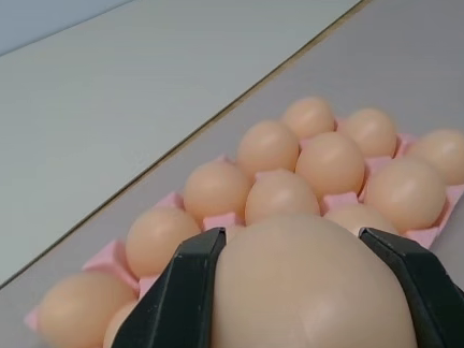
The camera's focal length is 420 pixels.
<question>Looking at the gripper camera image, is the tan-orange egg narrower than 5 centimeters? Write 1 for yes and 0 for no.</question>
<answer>1</answer>
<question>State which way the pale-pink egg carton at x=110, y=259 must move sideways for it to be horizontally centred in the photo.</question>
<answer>Right</answer>
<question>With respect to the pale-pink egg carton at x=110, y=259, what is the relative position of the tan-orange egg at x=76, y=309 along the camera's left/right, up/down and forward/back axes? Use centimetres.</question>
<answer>Left by 0.2 centimeters, down by 1.7 centimeters, back by 3.4 centimeters</answer>
